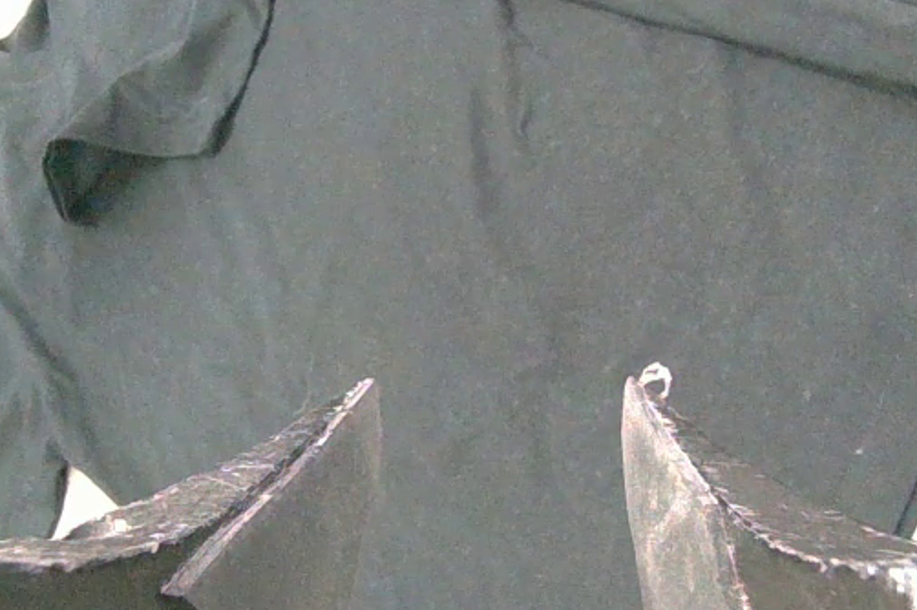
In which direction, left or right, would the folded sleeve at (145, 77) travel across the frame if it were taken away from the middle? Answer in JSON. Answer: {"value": "left"}
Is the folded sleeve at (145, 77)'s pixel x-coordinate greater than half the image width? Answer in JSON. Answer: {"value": "no"}
